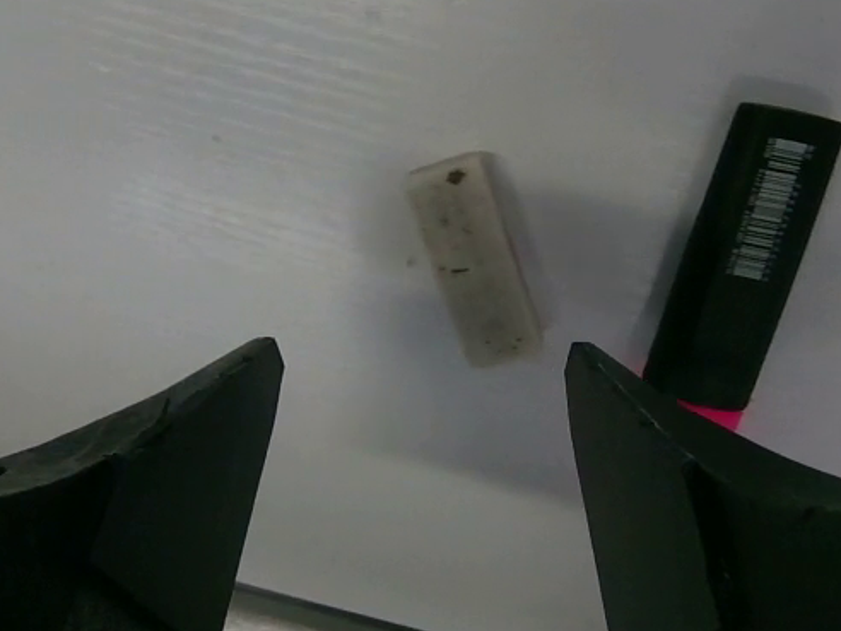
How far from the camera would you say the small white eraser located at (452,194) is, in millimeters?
Somewhere near 160mm.
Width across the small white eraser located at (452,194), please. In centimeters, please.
Approximately 2.0cm.
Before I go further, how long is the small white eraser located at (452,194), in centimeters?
I'd guess 5.4cm.
